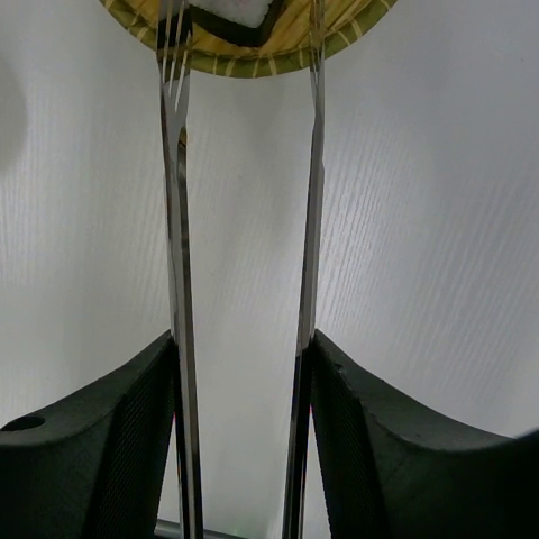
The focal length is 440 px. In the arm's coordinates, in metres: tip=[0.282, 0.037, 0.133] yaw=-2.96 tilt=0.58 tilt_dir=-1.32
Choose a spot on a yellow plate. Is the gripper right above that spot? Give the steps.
Yellow plate: pixel (264, 57)
Spot straight below the gripper: (254, 249)
Offset right in the picture ≈ 0.004 m
Offset up in the picture ≈ 0.101 m
Picture right, in the arm's axes = (cos(yaw), sin(yaw)) = (cos(-2.96), sin(-2.96)) = (-0.984, -0.181)
Picture up, in the arm's axes = (-sin(yaw), cos(yaw)) = (0.181, -0.984)
Move = offset right * picture right + offset up * picture up = 0.004 * (-0.984, -0.181) + 0.101 * (0.181, -0.984) = (0.014, -0.100) m
Goal = tip + move = (0.282, 0.037) + (0.014, -0.100) = (0.296, -0.063) m
Distance to move = sqrt(0.014^2 + (-0.100)^2) = 0.101 m
Lined up (within 0.02 m)? 0.101 >= 0.02, so no
